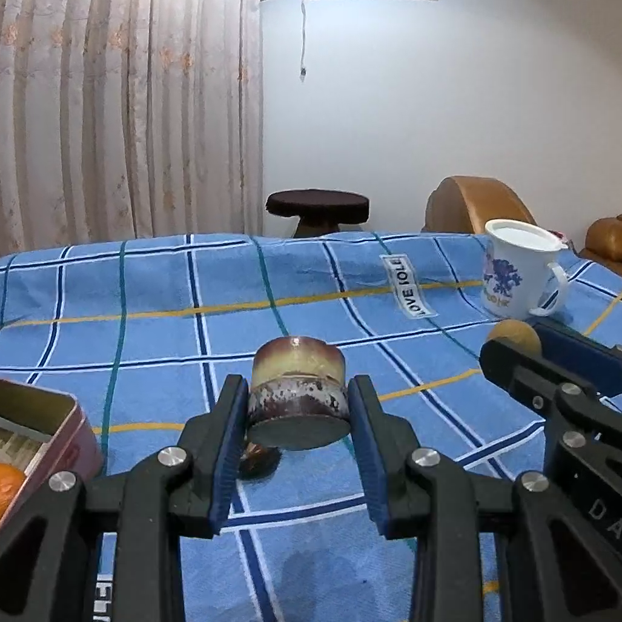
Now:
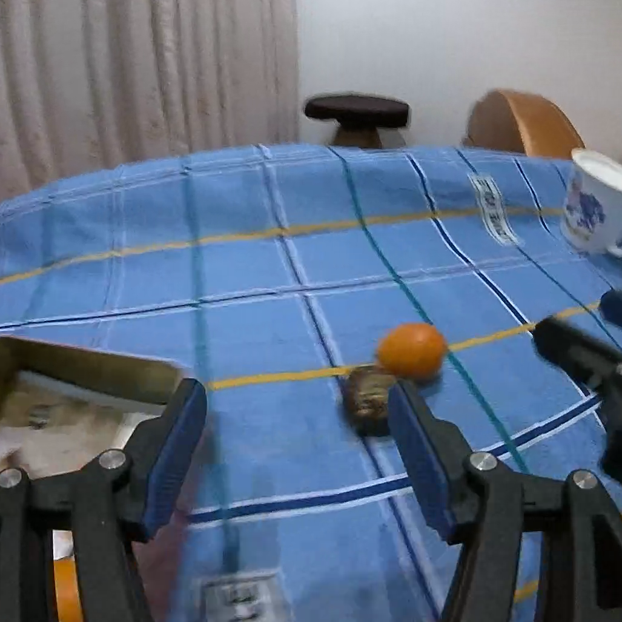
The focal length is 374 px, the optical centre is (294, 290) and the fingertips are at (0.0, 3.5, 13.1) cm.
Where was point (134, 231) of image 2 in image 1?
[71, 302]
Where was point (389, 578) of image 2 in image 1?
[236, 606]
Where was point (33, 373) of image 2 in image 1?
out of view
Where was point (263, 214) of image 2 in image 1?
[183, 294]
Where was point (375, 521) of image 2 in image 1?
[229, 552]
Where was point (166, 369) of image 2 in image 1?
[70, 403]
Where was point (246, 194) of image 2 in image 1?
[170, 276]
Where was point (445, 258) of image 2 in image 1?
[348, 332]
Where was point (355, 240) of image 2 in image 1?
[263, 318]
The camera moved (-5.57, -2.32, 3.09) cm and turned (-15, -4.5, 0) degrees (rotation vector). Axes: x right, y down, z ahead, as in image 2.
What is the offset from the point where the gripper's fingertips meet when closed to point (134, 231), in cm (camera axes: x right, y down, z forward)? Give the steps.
In image 1: (71, 302)
Lens distortion: too large to triangulate
Estimated depth ~ 32.6 cm
Right of the camera ~ -15.1 cm
Down from the camera ~ -5.5 cm
From the fingertips = (right, down, depth) - fingertips = (-15.1, -5.5, 32.6) - (0.0, 3.5, 13.1) = (-15.1, -9.0, 19.5) cm
Between the fingers? no
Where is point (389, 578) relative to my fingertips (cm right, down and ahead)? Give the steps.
In image 1: (236, 606)
Lens distortion: too large to triangulate
Estimated depth ~ 12.1 cm
Right of the camera ~ 4.1 cm
Down from the camera ~ 12.4 cm
From the fingertips = (right, down, depth) - fingertips = (4.1, 12.4, 12.1) - (0.0, 3.5, 13.1) = (4.1, 8.9, -1.0) cm
Between the fingers? no
